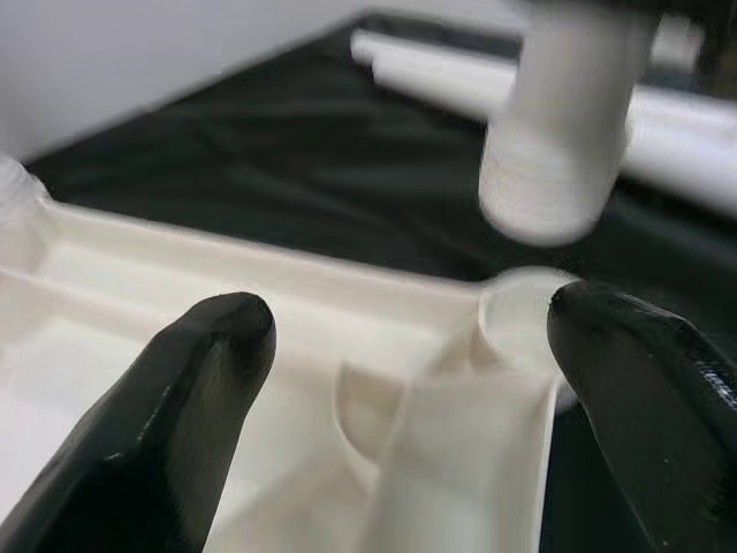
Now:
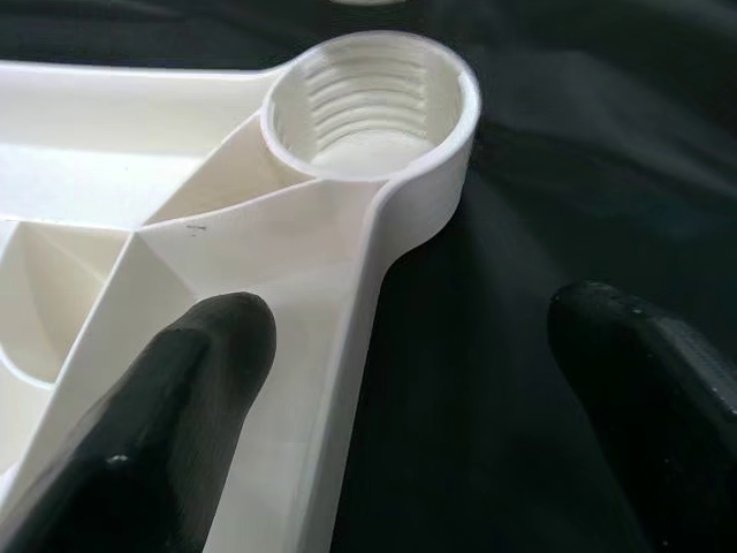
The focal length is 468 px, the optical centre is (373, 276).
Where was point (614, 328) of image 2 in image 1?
on the gripper
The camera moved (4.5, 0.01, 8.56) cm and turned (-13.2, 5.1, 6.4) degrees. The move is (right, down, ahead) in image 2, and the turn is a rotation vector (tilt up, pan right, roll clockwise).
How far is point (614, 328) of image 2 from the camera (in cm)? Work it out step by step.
Match in image 1: it moves with the camera, so can't triangulate
Estimated depth ≈ 7.6 cm
